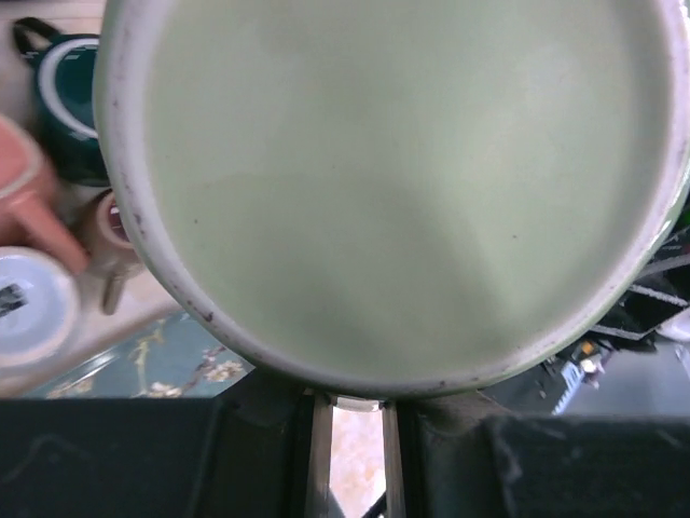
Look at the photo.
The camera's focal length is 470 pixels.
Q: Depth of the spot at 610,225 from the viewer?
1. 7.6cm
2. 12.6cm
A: 1
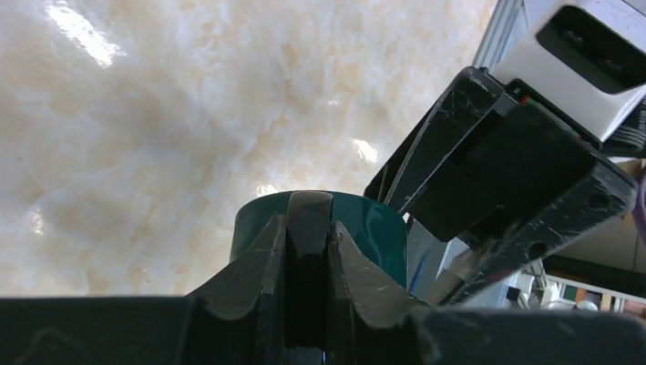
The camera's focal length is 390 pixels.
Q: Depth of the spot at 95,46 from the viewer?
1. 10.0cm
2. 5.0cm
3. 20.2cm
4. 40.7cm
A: 3
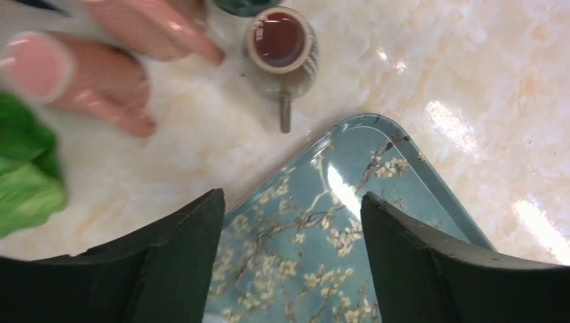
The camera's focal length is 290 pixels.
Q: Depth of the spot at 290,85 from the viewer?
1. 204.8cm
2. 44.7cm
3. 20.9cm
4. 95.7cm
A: 3
